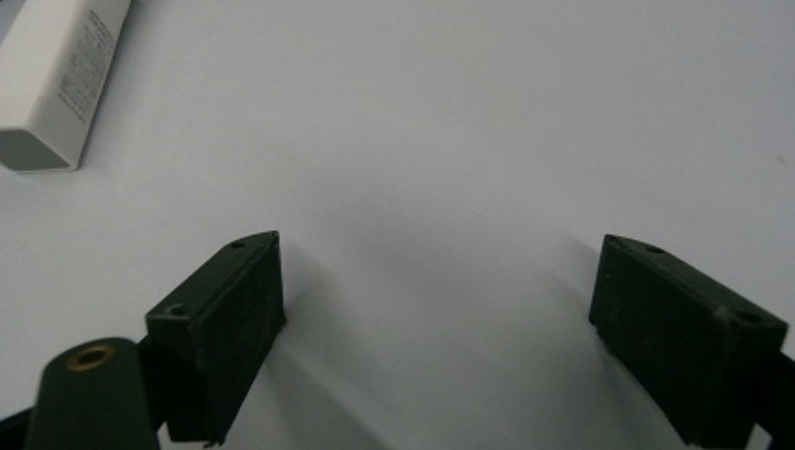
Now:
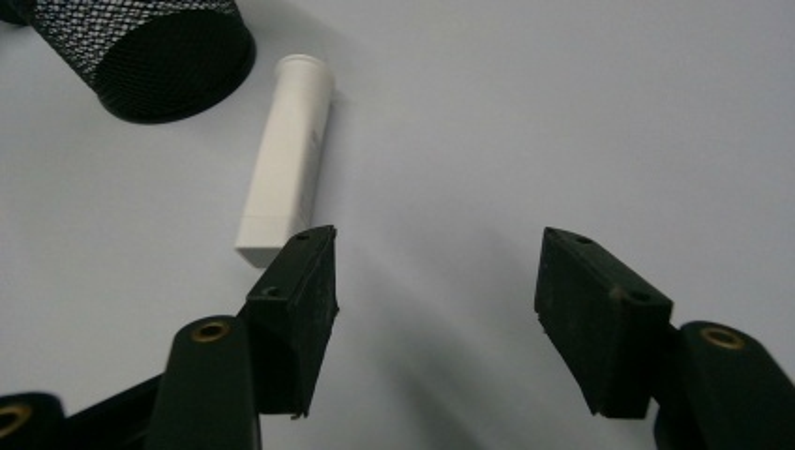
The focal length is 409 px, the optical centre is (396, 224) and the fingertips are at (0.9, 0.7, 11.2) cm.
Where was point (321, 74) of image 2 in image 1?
out of view
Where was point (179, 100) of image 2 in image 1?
out of view
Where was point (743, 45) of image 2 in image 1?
out of view
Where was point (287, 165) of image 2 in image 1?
[46, 43]
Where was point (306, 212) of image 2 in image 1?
[84, 110]
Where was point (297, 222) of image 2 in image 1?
[55, 106]
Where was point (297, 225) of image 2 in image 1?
[55, 110]
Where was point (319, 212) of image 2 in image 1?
[108, 120]
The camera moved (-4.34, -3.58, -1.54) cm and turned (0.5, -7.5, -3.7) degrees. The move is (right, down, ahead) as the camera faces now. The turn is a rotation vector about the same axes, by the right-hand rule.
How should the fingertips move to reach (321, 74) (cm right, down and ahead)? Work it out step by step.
Match in image 1: out of view, so can't triangulate
Estimated depth ≈ 17.2 cm
Right of the camera = (x - centre x) · depth / focal length = (321 - 396) · 17.2 / 409 = -3.2 cm
Down from the camera = (y - centre y) · depth / focal length = (74 - 224) · 17.2 / 409 = -6.3 cm
Offset = (right, down, depth) - fingertips = (-3.2, -6.3, 17.2) - (0.9, 0.7, 11.2) = (-4.1, -7.0, 6.0) cm
Between the fingers? no
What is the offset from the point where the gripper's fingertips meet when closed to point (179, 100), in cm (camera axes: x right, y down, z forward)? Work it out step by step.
Match in image 1: out of view, so can't triangulate
Estimated depth ≈ 19.0 cm
Right of the camera = (x - centre x) · depth / focal length = (179 - 396) · 19.0 / 409 = -10.1 cm
Down from the camera = (y - centre y) · depth / focal length = (100 - 224) · 19.0 / 409 = -5.8 cm
Offset = (right, down, depth) - fingertips = (-10.1, -5.8, 19.0) - (0.9, 0.7, 11.2) = (-11.0, -6.5, 7.8) cm
Between the fingers? no
